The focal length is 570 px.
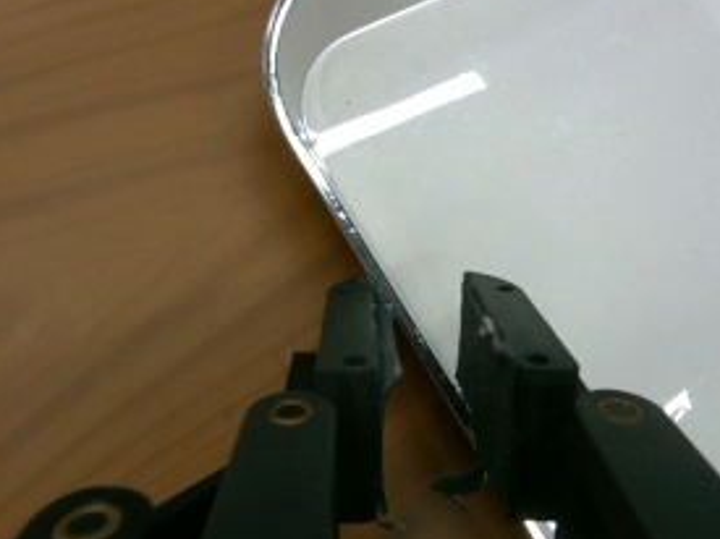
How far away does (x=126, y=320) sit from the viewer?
0.378 ft

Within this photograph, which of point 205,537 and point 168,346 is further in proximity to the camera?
point 168,346

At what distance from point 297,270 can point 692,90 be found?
119mm

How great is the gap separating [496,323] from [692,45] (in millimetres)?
124

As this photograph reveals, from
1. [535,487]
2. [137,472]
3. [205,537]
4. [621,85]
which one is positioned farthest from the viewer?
[621,85]

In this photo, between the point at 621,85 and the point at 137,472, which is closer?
the point at 137,472

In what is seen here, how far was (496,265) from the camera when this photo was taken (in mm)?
132

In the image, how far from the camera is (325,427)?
65 mm

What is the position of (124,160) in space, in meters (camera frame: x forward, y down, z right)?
(0.123, -0.023, -0.050)

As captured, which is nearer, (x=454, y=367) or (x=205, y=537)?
(x=205, y=537)

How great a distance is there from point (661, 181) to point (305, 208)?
0.092 metres

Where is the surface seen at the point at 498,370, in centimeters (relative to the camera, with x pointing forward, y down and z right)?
(7.8, 1.4, 1.9)

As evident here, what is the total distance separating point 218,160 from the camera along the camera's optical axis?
0.126 metres

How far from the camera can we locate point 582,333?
5.20 inches

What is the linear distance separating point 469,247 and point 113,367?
8.0 centimetres

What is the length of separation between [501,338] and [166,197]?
0.259 feet

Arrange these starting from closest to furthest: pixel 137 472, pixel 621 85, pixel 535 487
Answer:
pixel 535 487, pixel 137 472, pixel 621 85

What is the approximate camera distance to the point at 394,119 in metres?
0.135

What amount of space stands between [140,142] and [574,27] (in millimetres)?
113

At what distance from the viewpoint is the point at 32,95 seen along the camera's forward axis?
122 mm

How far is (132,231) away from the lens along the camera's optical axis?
0.119 meters

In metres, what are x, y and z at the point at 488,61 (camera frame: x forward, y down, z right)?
(0.143, -0.052, 0.032)

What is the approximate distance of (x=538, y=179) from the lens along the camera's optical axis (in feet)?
0.454
